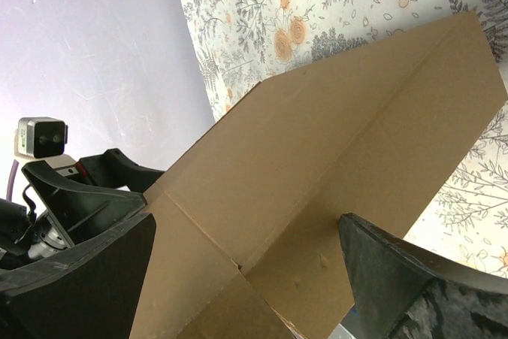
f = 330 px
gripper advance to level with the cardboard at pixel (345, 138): 3.3 centimeters
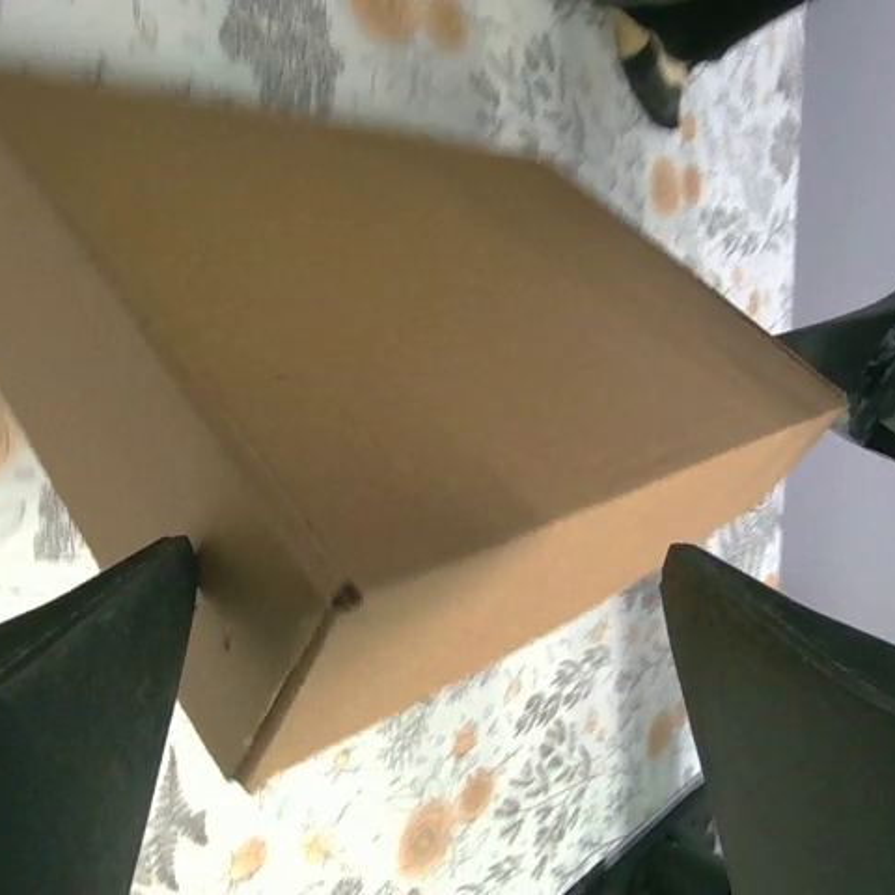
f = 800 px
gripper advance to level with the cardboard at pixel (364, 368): 4.2 centimeters
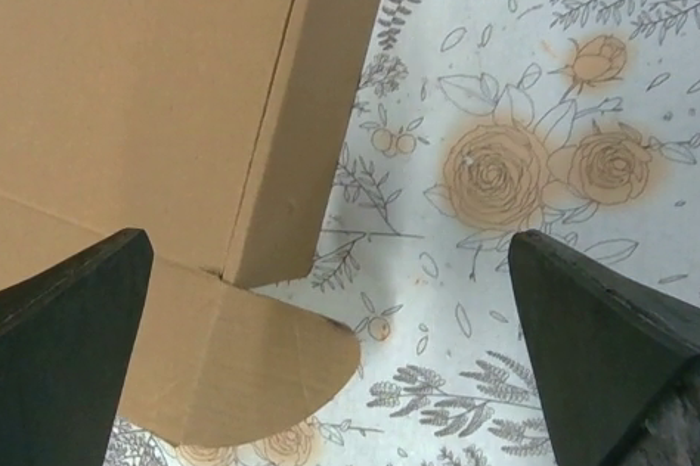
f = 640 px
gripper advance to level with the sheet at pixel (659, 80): 8.6 centimeters
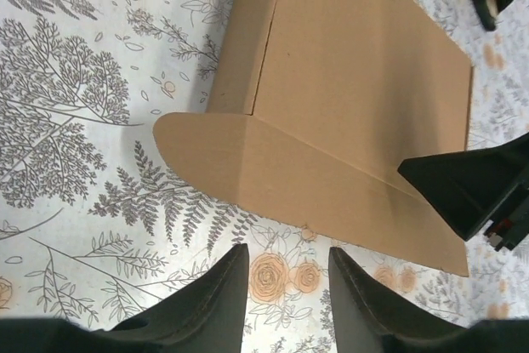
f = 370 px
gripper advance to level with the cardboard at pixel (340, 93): 15.3 centimeters
